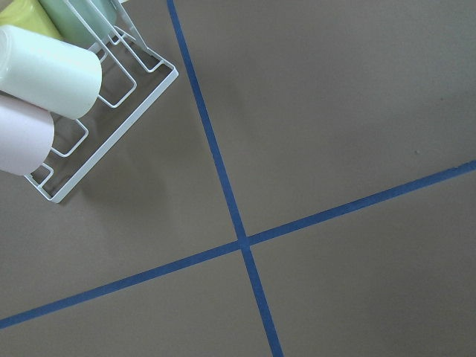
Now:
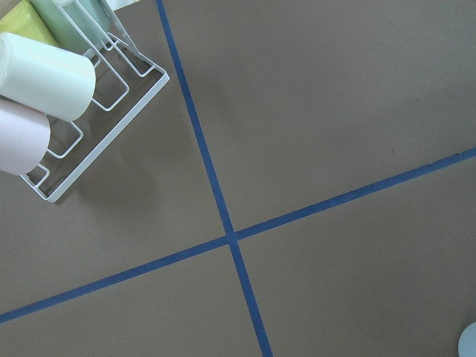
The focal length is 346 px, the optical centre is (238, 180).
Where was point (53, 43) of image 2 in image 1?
[57, 36]
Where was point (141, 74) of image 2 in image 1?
[149, 70]
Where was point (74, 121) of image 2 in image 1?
[79, 119]
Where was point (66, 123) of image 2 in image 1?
[71, 121]
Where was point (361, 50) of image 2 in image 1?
[381, 45]
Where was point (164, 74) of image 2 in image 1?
[173, 69]
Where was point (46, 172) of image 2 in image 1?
[50, 171]
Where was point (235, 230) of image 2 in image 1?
[247, 234]
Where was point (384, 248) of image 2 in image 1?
[407, 256]
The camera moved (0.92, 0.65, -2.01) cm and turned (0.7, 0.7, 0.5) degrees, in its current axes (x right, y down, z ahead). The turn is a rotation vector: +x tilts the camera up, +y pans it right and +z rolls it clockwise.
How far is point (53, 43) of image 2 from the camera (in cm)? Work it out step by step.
Same point in image 1: (57, 36)
Lens distortion: small
With the camera's turn undone = (57, 36) rotated by (-0.7, -0.7, -0.5) degrees = (51, 42)
Parallax in x = 51 − 53 = -2 px, too small to triangulate
Depth ≈ 38.4 cm
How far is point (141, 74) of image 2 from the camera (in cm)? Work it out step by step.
Same point in image 1: (149, 70)
Lens distortion: small
With the camera's turn undone = (149, 70) rotated by (-0.7, -0.7, -0.5) degrees = (144, 75)
Parallax in x = 144 − 141 = 3 px, too small to triangulate
Depth ≈ 47.6 cm
